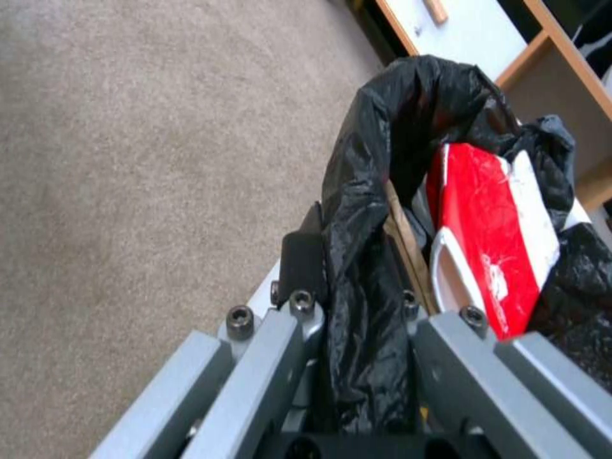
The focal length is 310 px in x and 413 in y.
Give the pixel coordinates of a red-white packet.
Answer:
[490,236]

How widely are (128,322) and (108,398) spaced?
0.213ft

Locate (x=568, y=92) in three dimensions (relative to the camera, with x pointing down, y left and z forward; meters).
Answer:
(-0.264, -0.663, 0.783)

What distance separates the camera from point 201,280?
435mm

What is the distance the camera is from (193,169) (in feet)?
1.635

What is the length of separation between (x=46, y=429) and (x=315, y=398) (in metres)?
0.340

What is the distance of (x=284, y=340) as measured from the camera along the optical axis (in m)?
0.076

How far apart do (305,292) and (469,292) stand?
0.274 feet

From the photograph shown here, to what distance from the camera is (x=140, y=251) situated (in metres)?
0.404

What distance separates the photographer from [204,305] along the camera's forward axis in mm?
425

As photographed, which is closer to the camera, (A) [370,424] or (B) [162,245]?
(A) [370,424]

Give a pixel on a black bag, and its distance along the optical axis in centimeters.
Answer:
(408, 120), 15.4 centimeters

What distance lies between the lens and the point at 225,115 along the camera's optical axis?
0.584 metres

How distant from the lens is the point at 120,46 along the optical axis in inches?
20.21

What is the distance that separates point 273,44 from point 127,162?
45.6 centimetres

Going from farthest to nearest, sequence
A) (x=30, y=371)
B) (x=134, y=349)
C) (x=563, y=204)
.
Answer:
(x=134, y=349)
(x=30, y=371)
(x=563, y=204)

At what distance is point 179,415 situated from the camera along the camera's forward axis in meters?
0.062

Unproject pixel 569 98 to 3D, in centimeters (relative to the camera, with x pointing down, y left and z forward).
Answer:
(-25.3, -66.9, 78.6)

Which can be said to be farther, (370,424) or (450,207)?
(450,207)
